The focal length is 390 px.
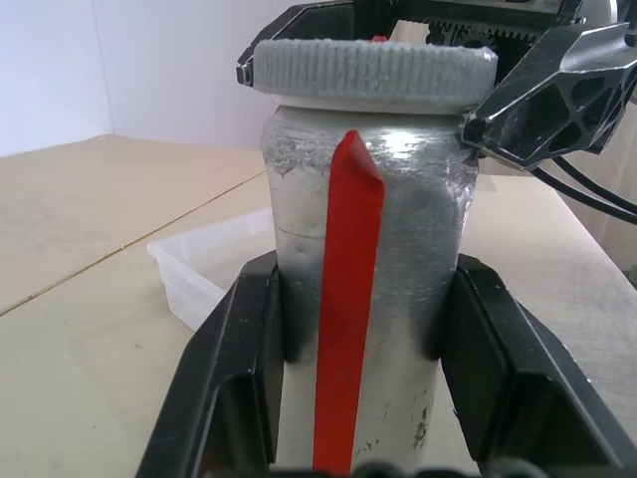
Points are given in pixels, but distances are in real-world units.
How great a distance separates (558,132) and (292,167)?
5.3 cm

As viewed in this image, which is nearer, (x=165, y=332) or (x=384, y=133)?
(x=384, y=133)

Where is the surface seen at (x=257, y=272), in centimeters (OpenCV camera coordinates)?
(-1.2, 0.6, 8.1)

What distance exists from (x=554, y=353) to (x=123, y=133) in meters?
0.873

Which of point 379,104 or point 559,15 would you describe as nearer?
point 379,104

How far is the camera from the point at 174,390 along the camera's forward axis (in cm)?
6.0

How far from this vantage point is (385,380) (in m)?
0.080

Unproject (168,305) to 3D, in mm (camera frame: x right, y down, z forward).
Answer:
(-94, 40, 246)

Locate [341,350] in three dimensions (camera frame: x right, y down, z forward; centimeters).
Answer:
(0.5, 2.1, 7.4)

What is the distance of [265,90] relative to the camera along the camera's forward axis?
0.071 meters

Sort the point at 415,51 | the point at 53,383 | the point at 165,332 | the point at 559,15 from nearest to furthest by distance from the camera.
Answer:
the point at 415,51 → the point at 559,15 → the point at 53,383 → the point at 165,332

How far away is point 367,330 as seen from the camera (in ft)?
0.246

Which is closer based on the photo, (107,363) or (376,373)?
(376,373)

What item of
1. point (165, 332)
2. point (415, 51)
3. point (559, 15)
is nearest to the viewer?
point (415, 51)

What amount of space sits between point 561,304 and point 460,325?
23.9cm

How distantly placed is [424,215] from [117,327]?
0.211m

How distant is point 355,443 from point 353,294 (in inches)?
1.51

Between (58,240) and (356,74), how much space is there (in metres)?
0.348

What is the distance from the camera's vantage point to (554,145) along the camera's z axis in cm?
7.7

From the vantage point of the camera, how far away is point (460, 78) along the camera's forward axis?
0.204ft

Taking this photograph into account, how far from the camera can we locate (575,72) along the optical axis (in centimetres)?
7.0

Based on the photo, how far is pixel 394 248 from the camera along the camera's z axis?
69 millimetres

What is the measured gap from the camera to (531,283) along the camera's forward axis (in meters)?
0.294
